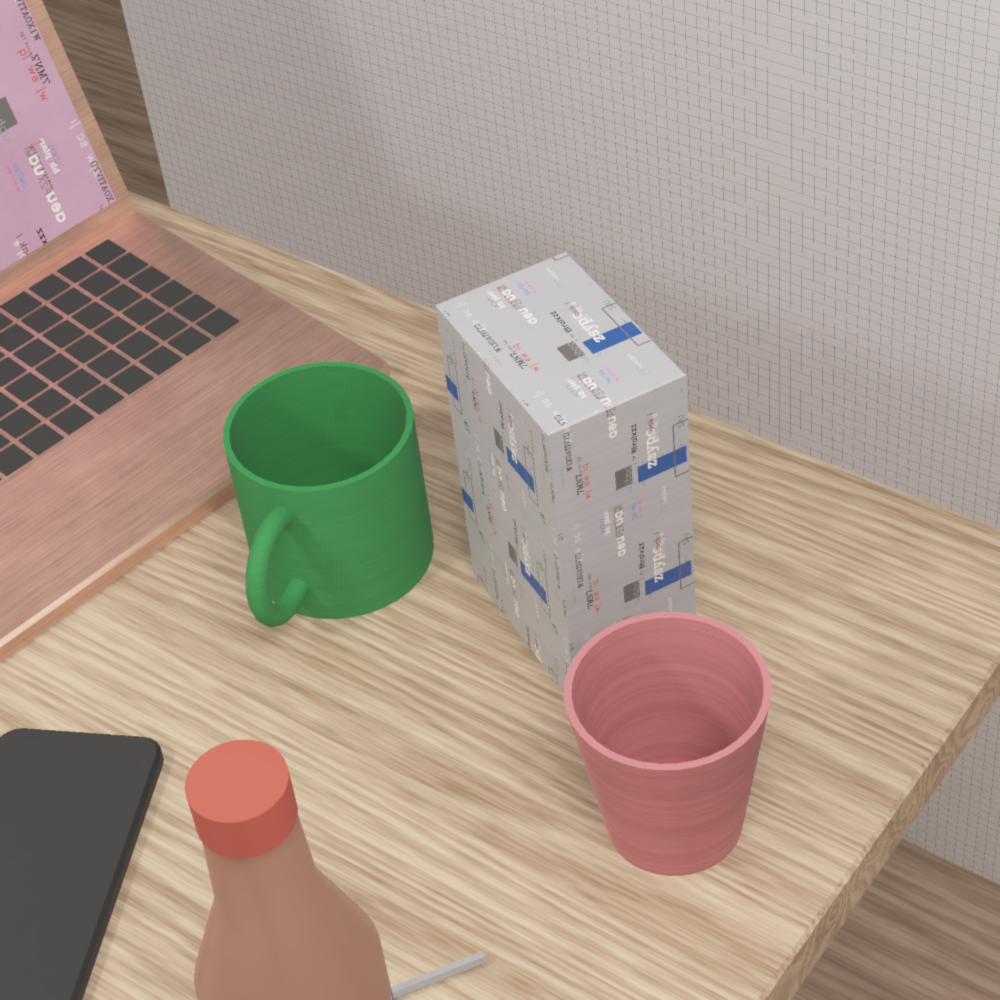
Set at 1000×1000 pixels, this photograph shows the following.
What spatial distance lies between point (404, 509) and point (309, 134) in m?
0.697

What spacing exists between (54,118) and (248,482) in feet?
1.063

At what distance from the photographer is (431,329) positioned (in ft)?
3.671

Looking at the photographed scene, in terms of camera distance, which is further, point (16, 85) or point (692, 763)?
point (16, 85)

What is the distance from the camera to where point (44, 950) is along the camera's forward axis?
0.853 m

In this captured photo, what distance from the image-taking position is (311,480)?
1.026m

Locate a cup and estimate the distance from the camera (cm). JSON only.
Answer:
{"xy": [670, 717], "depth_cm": 88.0}

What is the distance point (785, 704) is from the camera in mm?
919

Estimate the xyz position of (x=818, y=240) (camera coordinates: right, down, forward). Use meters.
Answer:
(0.199, -0.162, 1.352)

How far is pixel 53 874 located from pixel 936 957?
91.9 centimetres

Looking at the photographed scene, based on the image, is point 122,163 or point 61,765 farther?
point 122,163

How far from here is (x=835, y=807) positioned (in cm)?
87.8

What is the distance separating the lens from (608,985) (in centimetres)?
82.8

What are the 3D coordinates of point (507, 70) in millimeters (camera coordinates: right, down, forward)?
(5, -282, 1423)

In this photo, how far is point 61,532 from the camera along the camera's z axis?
3.338ft

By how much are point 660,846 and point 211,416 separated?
1.151 feet

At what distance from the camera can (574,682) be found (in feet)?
2.733

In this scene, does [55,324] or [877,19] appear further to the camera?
[877,19]
